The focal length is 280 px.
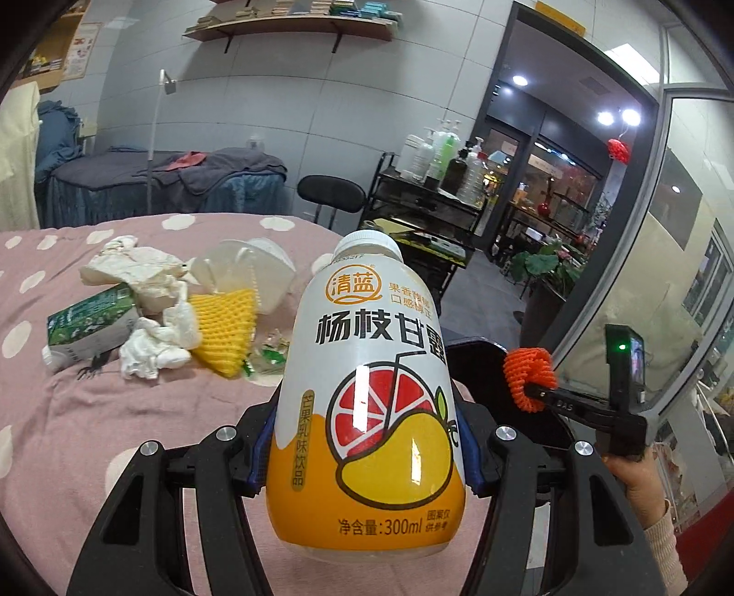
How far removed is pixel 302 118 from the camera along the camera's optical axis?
1.122m

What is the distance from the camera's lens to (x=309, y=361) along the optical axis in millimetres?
80

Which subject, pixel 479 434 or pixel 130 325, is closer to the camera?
pixel 479 434

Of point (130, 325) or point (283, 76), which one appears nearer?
point (130, 325)

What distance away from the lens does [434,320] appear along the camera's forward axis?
98 millimetres

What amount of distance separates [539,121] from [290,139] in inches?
160.56

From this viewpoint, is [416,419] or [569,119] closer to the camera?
[416,419]

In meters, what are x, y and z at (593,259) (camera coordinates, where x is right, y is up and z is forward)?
(1.303, 0.282, 1.235)

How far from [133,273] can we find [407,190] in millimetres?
768

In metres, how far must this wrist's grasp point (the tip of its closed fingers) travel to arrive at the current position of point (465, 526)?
0.145

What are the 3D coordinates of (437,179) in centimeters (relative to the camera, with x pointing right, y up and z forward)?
(22.3, 42.0, 83.0)

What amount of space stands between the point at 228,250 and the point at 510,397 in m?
0.510

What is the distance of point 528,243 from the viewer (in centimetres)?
345.2

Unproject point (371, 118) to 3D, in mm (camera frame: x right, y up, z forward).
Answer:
(12, 865, 1080)

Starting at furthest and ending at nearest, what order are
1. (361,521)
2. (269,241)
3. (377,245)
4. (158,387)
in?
1. (269,241)
2. (158,387)
3. (377,245)
4. (361,521)

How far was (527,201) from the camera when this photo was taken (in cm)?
371.4

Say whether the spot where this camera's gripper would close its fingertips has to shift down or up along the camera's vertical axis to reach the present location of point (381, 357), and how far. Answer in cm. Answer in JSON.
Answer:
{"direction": "up", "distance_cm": 2.1}

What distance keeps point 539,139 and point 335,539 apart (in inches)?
193.30

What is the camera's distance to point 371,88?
1001mm

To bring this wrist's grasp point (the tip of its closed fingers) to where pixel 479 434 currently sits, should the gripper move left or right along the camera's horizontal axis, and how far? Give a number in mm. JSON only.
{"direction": "right", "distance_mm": 32}

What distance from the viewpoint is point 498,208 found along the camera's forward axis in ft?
12.811

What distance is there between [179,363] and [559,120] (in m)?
5.117

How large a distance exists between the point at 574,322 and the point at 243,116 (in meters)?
2.188

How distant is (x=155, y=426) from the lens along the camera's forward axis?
0.502ft

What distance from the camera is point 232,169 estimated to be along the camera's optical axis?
0.809m

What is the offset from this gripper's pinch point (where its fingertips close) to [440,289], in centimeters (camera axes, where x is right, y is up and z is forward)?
(24.6, 10.1, 81.3)

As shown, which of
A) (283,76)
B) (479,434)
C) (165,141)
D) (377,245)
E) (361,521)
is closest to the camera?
(361,521)
